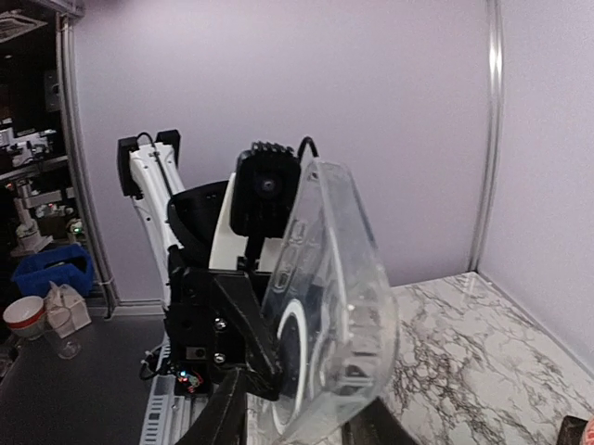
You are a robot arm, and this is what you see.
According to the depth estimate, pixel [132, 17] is 53.4 cm from the camera.
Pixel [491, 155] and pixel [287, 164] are 81.1 cm apart.
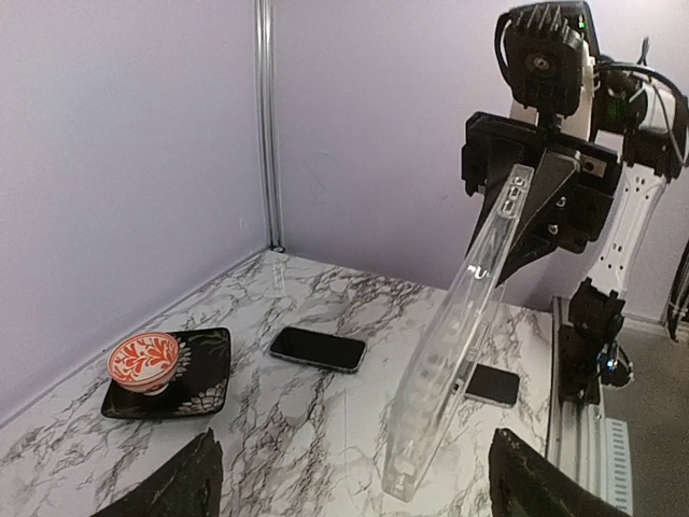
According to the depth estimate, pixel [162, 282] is 68.2 cm from the camera.
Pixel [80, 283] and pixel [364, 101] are 67.1 cm apart.
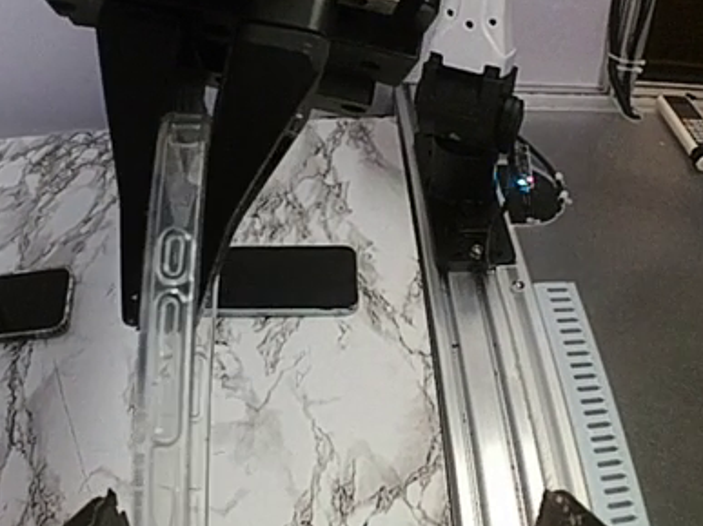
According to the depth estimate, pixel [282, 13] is 12.7 cm from the camera.
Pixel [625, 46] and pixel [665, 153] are 14.6 cm apart.
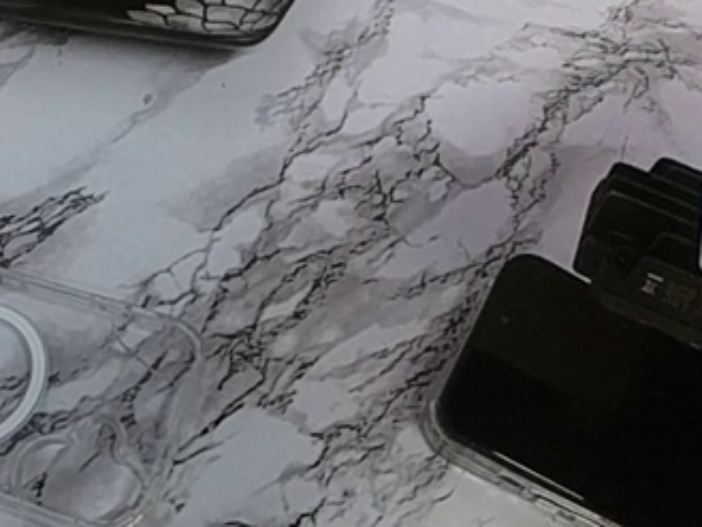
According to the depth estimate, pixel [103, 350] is 22.6 cm from the camera.
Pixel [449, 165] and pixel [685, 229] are 16.5 cm apart.
